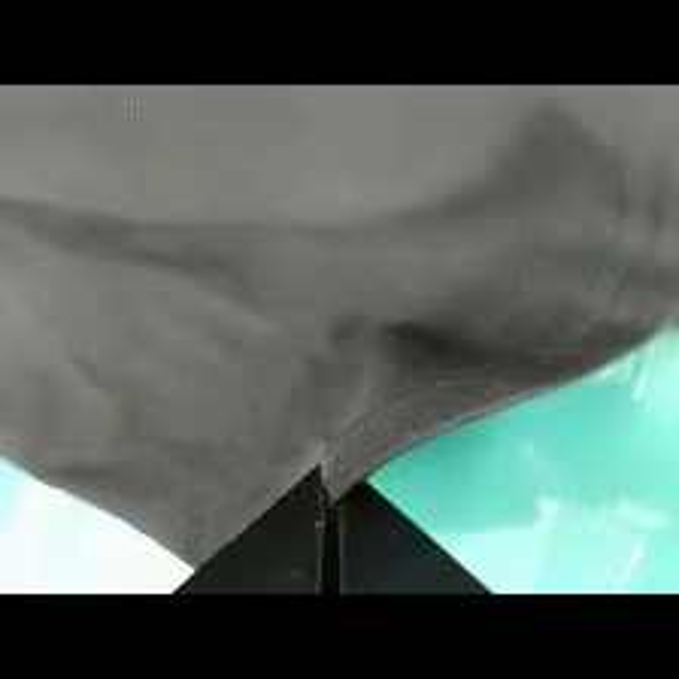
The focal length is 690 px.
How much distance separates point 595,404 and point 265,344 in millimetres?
107

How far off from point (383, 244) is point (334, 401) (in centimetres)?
5.6

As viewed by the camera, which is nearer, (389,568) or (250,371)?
(389,568)

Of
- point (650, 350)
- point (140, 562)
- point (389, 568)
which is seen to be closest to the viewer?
point (389, 568)

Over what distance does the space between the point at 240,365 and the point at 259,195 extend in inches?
2.32

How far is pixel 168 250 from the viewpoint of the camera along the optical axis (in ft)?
0.80

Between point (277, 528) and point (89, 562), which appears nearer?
point (277, 528)

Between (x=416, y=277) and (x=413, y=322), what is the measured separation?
14 millimetres

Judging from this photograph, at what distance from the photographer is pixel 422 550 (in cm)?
12.1

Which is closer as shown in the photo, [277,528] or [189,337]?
[277,528]

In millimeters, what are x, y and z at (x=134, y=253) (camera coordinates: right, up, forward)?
(-58, 45, 250)

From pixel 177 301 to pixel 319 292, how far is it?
54 mm

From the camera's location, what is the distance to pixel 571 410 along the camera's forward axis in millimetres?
204

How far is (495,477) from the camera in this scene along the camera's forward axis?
21.7cm

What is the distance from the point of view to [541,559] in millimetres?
214

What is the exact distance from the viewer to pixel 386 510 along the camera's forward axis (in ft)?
0.46

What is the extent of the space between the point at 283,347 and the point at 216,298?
0.03 meters

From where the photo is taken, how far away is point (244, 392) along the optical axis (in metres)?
0.25

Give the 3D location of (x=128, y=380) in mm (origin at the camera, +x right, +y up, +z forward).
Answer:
(-63, -1, 264)

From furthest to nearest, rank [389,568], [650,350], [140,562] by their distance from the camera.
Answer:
[140,562], [650,350], [389,568]

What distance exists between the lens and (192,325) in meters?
0.25

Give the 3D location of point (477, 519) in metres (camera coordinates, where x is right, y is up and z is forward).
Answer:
(0.058, -0.045, 0.221)

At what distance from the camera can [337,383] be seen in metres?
0.24
